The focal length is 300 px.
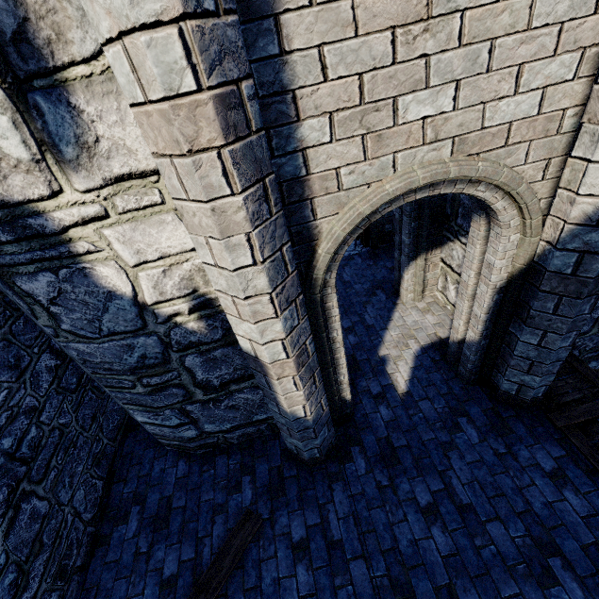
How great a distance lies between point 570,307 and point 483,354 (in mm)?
1303

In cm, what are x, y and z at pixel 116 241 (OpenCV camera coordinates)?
(-142, -45, 234)

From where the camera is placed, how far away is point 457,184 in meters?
2.48

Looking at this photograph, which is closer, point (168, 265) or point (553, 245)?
point (168, 265)

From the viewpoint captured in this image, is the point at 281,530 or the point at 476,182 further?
the point at 281,530

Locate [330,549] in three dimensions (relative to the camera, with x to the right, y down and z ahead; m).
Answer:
(0.34, 2.73, 3.29)

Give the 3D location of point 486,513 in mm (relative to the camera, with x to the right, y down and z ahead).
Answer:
(2029, 2326, 3280)

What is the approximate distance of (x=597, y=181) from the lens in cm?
226

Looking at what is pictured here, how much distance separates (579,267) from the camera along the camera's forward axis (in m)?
2.67

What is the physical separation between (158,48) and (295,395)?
268cm

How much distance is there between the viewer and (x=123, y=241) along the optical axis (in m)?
2.35

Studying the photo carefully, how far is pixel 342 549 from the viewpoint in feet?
10.7

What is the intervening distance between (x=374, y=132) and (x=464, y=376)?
3705 mm

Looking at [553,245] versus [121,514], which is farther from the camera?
[121,514]

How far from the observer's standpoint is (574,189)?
241 centimetres

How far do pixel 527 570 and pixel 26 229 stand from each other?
5.24m

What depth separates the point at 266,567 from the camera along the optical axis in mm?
3280

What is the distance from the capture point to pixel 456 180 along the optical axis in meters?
2.46

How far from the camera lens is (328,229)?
2514 mm

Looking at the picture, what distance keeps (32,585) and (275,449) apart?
272cm

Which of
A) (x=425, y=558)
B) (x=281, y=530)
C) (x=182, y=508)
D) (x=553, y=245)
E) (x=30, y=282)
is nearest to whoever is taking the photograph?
(x=30, y=282)

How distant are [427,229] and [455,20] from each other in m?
3.36

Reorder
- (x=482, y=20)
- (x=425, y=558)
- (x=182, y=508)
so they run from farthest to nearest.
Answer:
(x=182, y=508) → (x=425, y=558) → (x=482, y=20)
